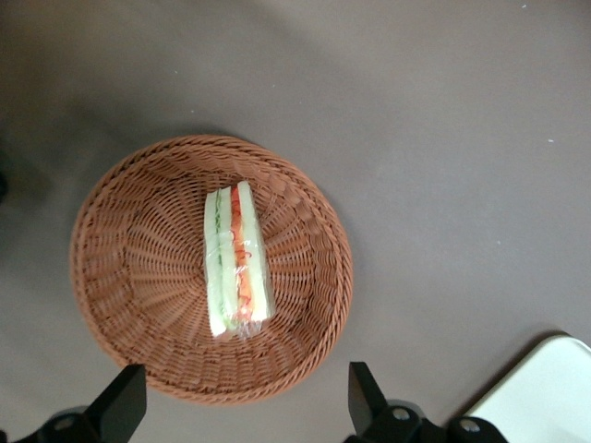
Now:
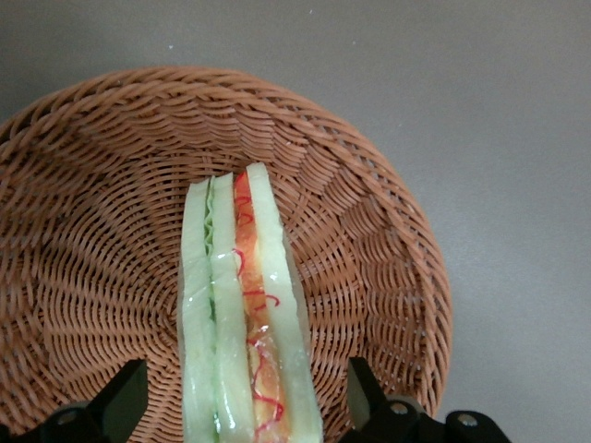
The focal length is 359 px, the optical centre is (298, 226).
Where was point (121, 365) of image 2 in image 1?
[174, 296]
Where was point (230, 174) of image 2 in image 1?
[229, 187]
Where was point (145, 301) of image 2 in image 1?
[186, 259]
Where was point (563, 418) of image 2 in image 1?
[444, 328]
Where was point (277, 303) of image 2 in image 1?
[250, 255]
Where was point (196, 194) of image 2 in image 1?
[210, 199]
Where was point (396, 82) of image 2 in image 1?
[328, 125]
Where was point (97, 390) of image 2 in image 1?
[162, 310]
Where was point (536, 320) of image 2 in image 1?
[424, 268]
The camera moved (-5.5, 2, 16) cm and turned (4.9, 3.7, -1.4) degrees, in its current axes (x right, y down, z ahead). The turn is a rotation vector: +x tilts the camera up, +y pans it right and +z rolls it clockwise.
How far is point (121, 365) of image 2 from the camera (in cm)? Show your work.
Match in image 1: (174, 296)
Lens distortion: small
With the camera's turn undone = (174, 296) rotated by (-4.9, -3.7, 1.4) degrees = (142, 327)
Disparity in y = 327 − 365 = -38 px
Pixels from centre = 327 − 226 = 101 px
Depth = (focal length × move down − pixels from centre × move ahead) / disparity = (359 × 2 − 101 × 16) / (-38) = (718 − 1616) / (-38) = -898 / (-38) = 23.6 cm
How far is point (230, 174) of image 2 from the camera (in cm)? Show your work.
Match in image 1: (229, 187)
Lens distortion: small
With the camera's turn undone = (229, 187) rotated by (-4.9, -3.7, 1.4) degrees = (206, 216)
Disparity in y = 216 − 174 = 42 px
Pixels from centre = 216 − 226 = -10 px
Depth = (focal length × move down − pixels from centre × move ahead) / disparity = (359 × 2 − (-10) × 16) / 42 = (718 − (-160)) / 42 = 878 / 42 = 20.9 cm
